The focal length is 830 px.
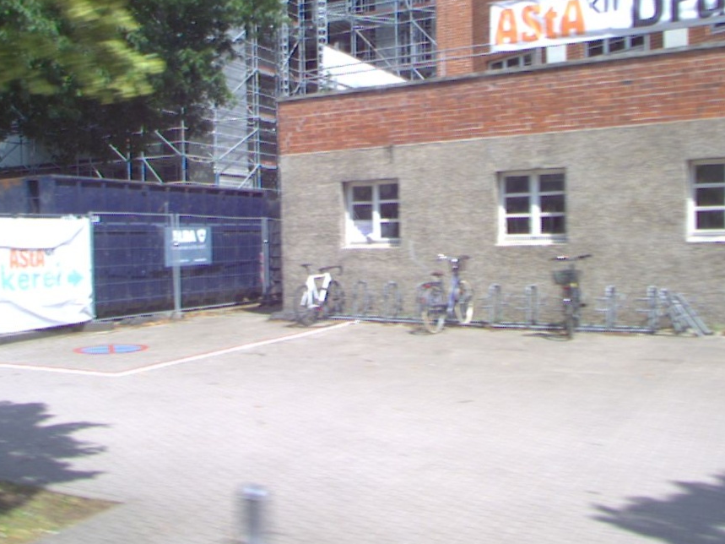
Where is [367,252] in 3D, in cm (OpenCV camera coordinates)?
(9, -33, 1513)

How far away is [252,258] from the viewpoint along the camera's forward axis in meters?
19.8

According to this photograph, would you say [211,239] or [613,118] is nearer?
[613,118]

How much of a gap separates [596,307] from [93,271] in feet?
27.7

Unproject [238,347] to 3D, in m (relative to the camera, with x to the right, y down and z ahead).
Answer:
(-1.77, 1.03, 11.65)

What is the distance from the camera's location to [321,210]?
51.1 feet

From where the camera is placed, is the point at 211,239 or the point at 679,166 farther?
the point at 211,239

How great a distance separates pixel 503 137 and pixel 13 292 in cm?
822

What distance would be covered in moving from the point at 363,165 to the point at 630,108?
4.66 m

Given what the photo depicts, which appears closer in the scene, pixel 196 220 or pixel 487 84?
pixel 487 84

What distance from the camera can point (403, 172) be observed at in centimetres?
1474

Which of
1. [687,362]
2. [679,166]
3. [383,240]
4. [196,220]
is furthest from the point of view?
[196,220]

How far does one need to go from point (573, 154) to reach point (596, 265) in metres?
1.75

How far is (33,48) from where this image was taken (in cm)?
474

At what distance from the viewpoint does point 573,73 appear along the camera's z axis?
1337 centimetres

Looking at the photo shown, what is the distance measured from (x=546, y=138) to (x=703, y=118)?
231cm

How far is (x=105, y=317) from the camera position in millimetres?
16303

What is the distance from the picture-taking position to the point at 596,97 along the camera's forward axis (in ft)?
43.4

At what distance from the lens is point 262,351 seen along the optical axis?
11163 mm

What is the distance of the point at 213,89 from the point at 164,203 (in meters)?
9.59

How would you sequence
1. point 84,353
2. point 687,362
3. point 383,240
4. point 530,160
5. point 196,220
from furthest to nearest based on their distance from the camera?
point 196,220 > point 383,240 > point 530,160 > point 84,353 > point 687,362

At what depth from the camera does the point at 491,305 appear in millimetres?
13451

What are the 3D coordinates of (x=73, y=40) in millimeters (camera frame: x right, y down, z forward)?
(-1534, -1177, 4304)
